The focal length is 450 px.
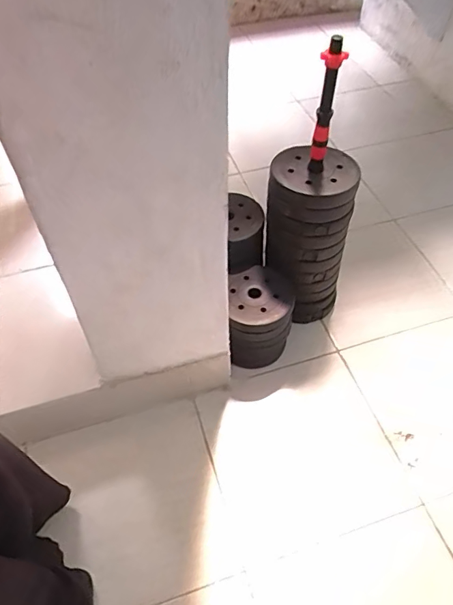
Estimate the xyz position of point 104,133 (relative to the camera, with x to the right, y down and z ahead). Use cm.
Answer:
(-15.0, -20.8, 55.9)

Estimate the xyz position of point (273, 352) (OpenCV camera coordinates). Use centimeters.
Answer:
(12.3, 12.8, 117.6)

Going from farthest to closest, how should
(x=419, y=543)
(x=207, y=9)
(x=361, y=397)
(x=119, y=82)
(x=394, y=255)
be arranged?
1. (x=394, y=255)
2. (x=361, y=397)
3. (x=419, y=543)
4. (x=119, y=82)
5. (x=207, y=9)

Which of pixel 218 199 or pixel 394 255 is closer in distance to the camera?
pixel 218 199

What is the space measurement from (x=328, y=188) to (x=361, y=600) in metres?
0.864

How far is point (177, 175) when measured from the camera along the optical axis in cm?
64.0

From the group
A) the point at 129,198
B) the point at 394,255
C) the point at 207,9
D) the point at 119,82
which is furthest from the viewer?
the point at 394,255

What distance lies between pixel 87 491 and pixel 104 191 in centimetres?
69.1

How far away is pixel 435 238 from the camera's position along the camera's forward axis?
1570 millimetres

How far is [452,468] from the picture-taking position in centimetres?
103.6

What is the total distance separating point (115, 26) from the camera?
0.479m

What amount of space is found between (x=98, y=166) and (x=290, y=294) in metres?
0.714

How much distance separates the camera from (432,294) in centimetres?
137.3

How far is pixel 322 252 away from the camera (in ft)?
3.629

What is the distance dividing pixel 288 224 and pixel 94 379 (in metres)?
0.563

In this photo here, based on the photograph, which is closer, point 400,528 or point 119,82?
point 119,82

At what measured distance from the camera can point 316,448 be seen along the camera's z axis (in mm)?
1123

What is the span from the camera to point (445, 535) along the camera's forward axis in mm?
953

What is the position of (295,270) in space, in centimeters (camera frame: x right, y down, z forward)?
(17.4, -8.2, 115.1)

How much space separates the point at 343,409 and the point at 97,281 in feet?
2.369

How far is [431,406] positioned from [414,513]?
0.865 ft

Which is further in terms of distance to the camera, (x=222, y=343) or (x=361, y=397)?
(x=361, y=397)

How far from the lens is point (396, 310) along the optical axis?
1385 mm
